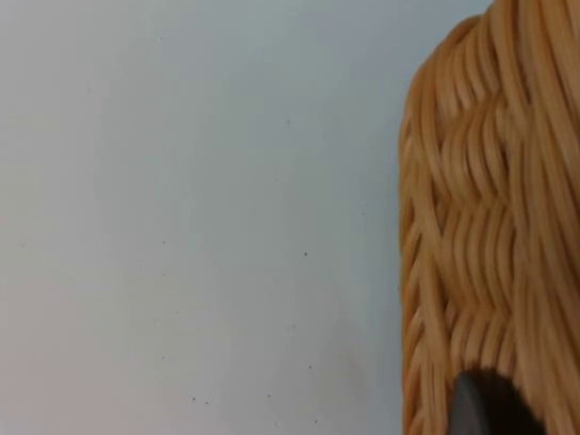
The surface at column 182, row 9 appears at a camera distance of 11.1 in.
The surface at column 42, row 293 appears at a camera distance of 8.9 in.
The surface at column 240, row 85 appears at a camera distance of 11.4 in.
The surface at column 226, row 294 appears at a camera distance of 10.5 in.
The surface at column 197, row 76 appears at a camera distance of 11.0 in.
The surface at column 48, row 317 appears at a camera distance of 8.9 in.
